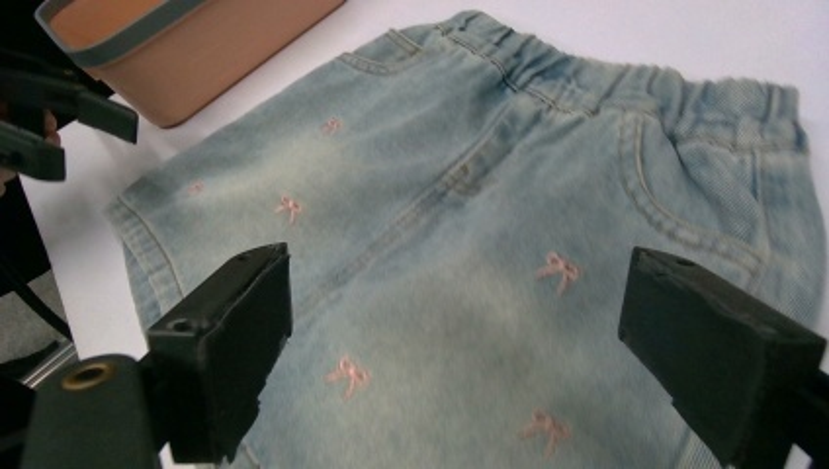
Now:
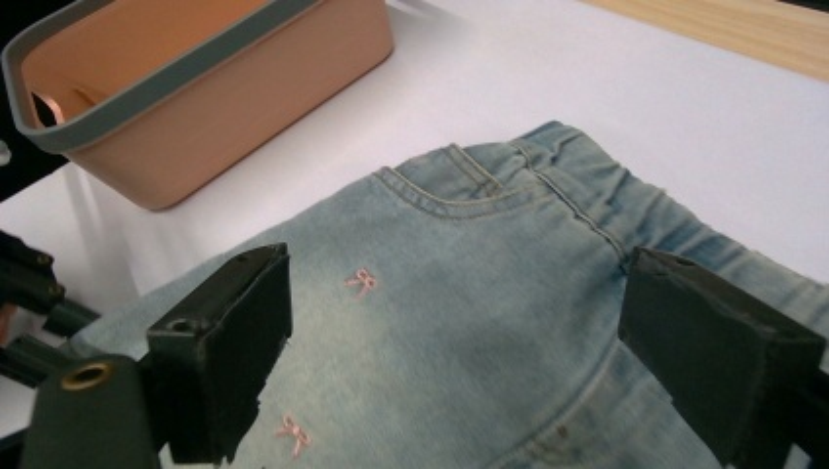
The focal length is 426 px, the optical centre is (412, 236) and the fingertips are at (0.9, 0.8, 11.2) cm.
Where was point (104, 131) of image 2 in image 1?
[124, 52]
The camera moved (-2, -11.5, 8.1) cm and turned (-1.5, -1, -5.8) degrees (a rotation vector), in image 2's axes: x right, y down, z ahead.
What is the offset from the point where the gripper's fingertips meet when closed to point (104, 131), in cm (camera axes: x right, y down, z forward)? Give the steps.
Same point in image 1: (124, 52)
Lens distortion: small
Corrected for the turn = (124, 52) rotated by (1.5, 1, 5.8) degrees = (152, 13)
Parallax in y = 13 - 131 = -118 px
Pixels from centre = 13 - 236 = -223 px
Depth = (focal length * move down - pixels from centre * move ahead) / parallax = (426 * (-11.5) - (-223) * 8.1) / (-118) = (-4899 - (-1806.3)) / (-118) = -3092.7 / (-118) = 26.2 cm
Right of the camera ≈ -19.2 cm
Down from the camera ≈ -6.5 cm
Offset = (right, down, depth) - fingertips = (-19.2, -6.5, 26.2) - (0.9, 0.8, 11.2) = (-20.1, -7.3, 15.0) cm
Between the fingers? no
